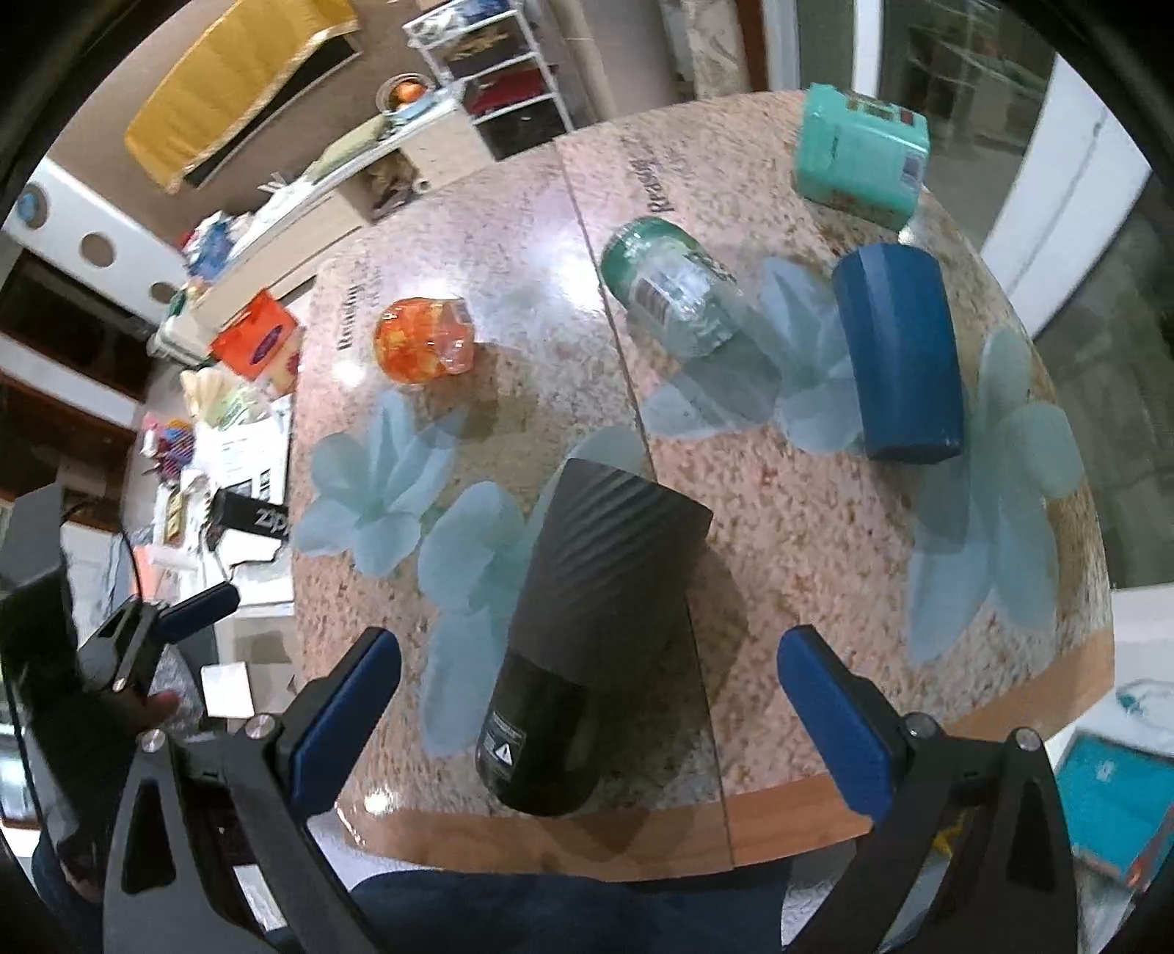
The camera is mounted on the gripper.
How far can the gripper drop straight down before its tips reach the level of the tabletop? around 12.1 centimetres
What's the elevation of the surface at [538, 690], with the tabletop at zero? around 7.0 centimetres
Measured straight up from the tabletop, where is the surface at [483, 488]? around 0.0 centimetres
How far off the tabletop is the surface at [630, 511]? around 7.4 centimetres
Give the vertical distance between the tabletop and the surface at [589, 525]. around 7.3 centimetres
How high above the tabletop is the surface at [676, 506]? around 6.8 centimetres
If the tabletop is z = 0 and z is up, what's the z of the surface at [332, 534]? around 0.0 centimetres
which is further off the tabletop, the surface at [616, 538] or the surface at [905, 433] the surface at [616, 538]
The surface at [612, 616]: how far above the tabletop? around 7.0 centimetres
